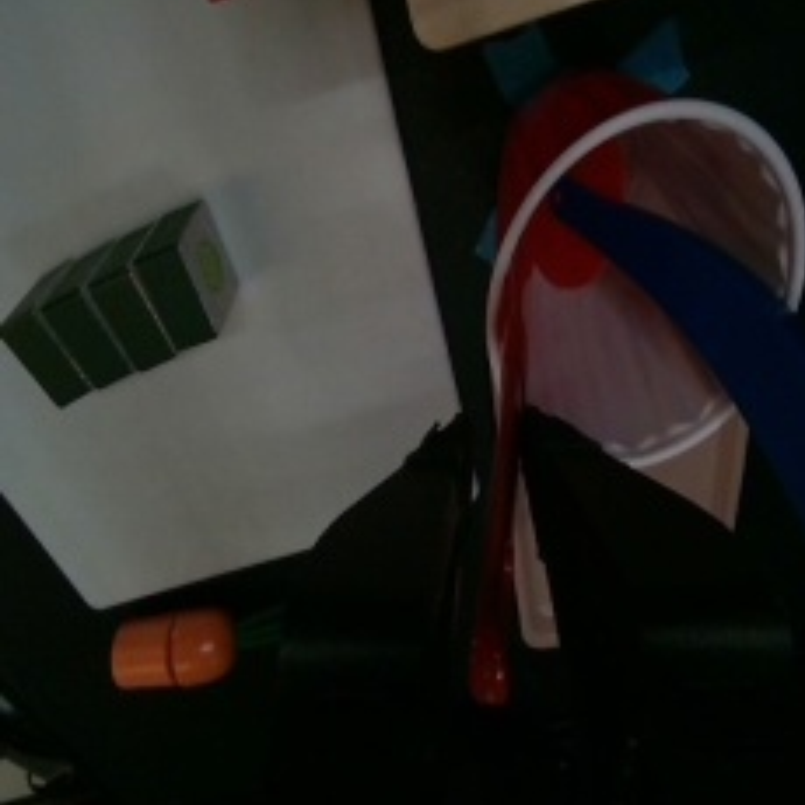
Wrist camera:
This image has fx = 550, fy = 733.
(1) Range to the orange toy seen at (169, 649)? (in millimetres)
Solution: 361mm
